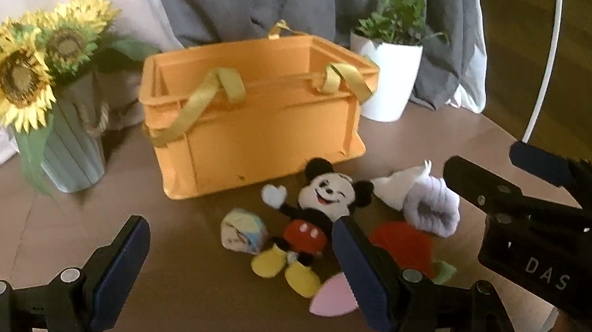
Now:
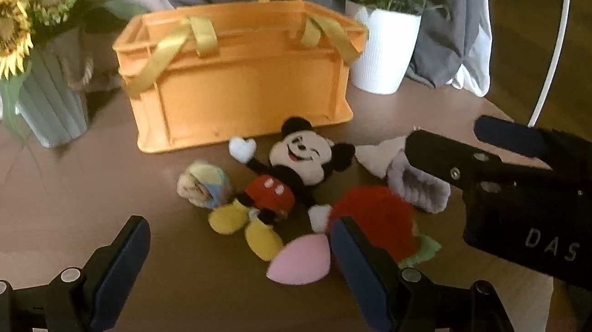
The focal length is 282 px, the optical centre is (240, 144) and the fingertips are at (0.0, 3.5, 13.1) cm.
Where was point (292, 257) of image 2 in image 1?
[329, 293]
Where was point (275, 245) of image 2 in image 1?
[314, 284]
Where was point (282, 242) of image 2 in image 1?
[319, 280]
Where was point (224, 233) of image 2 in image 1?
[267, 277]
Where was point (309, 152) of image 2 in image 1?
[336, 195]
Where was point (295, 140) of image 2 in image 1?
[322, 184]
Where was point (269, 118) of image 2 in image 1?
[291, 160]
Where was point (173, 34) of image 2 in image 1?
[202, 87]
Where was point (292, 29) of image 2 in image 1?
[315, 77]
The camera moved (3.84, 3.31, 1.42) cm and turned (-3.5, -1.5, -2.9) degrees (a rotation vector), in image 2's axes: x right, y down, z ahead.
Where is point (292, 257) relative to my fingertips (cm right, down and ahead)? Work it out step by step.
In image 1: (329, 293)
Lens distortion: too large to triangulate
Estimated depth ≈ 19.6 cm
Right of the camera ≈ 3.9 cm
Down from the camera ≈ 8.5 cm
From the fingertips = (right, down, depth) − fingertips = (3.9, 8.5, 19.6) − (0.0, 3.5, 13.1) = (3.9, 5.0, 6.5) cm
Is that point where the fingertips would close? no
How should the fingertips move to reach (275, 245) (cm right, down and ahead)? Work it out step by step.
In image 1: (314, 284)
Lens distortion: too large to triangulate
Estimated depth ≈ 21.6 cm
Right of the camera ≈ 2.8 cm
Down from the camera ≈ 8.2 cm
From the fingertips = (right, down, depth) − fingertips = (2.8, 8.2, 21.6) − (0.0, 3.5, 13.1) = (2.8, 4.7, 8.5) cm
Is that point where the fingertips would close? no
